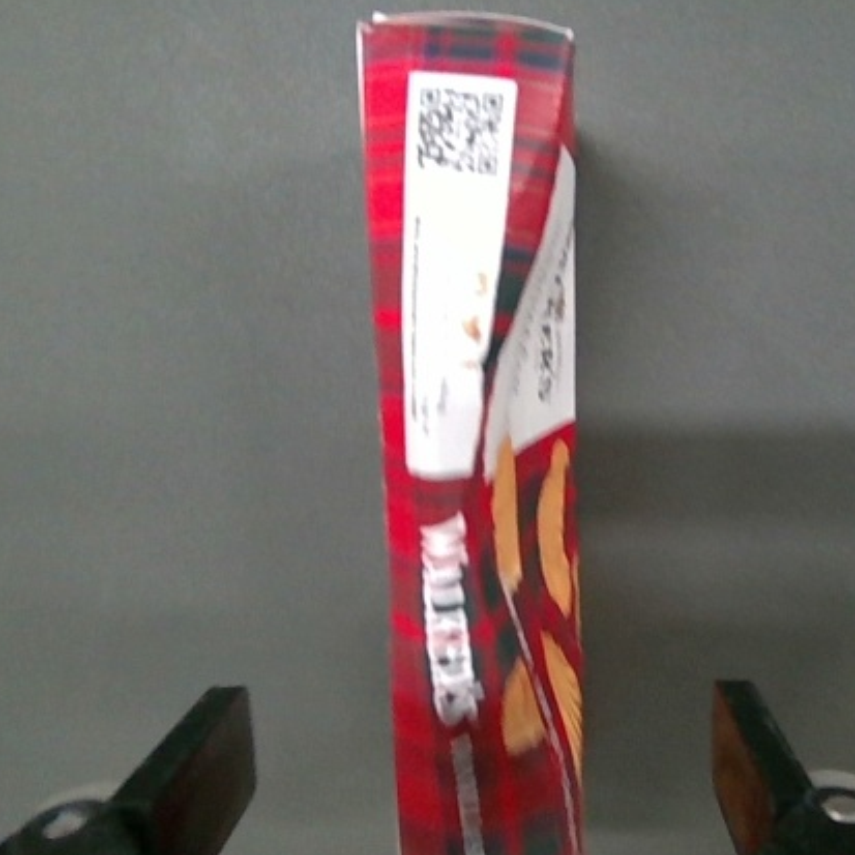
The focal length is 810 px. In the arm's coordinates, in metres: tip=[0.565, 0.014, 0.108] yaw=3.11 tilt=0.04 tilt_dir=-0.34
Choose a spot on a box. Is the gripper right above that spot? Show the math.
Box: at (481, 547)
Where the gripper would land: (476, 690)
Gap right in the image ≈ 0.001 m
Gap up in the image ≈ 0.029 m
Image right, in the arm's axes = (cos(yaw), sin(yaw)) = (cos(3.11), sin(3.11)) = (-1.000, 0.032)
Image up, in the arm's axes = (-sin(yaw), cos(yaw)) = (-0.032, -1.000)
Move = gap right × image right + gap up × image up = 0.001 × (-1.000, 0.032) + 0.029 × (-0.032, -1.000) = (-0.002, -0.029) m
Goal = tip + move = (0.565, 0.014) + (-0.002, -0.029) = (0.563, -0.015) m
Length of the move = √((-0.002)² + (-0.029)²) = 0.029 m
Lined up (within 0.02 m)? 0.029 ≥ 0.02, so no
